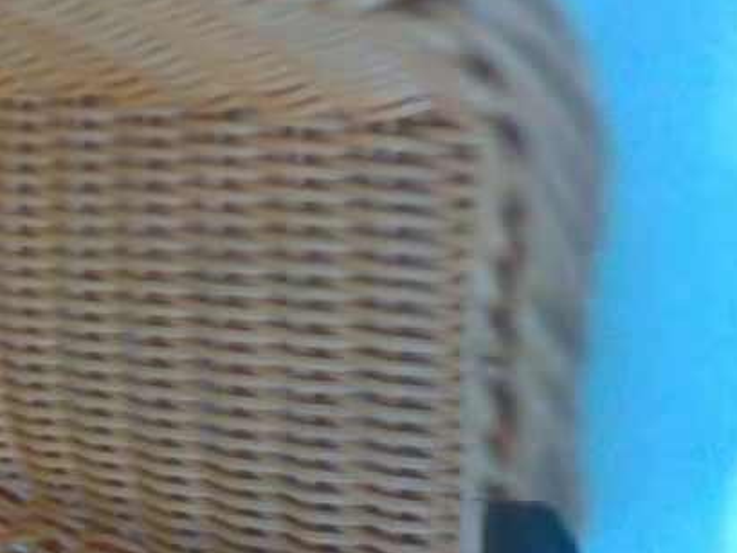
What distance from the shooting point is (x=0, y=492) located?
12.21 inches

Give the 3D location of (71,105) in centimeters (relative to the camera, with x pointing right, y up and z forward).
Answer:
(-7.3, 4.2, 26.6)

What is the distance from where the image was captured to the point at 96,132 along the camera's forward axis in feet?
0.868

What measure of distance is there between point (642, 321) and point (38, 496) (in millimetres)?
177

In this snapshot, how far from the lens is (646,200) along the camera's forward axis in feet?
0.710

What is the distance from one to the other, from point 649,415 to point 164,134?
12.4 cm

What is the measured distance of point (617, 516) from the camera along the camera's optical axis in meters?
0.236

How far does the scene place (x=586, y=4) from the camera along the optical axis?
0.701ft

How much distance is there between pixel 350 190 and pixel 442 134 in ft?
0.081

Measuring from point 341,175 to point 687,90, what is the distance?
7.0cm

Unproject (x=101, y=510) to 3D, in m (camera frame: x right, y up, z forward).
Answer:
(-0.073, -0.065, 0.296)

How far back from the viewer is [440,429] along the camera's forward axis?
241mm

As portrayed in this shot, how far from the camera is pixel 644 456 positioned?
229 mm

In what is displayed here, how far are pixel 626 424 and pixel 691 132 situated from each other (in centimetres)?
6.1

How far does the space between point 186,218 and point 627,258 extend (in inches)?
4.03

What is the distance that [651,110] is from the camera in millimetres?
212

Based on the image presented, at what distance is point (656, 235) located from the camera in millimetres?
217

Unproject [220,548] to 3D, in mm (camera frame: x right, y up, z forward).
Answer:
(-38, -70, 279)
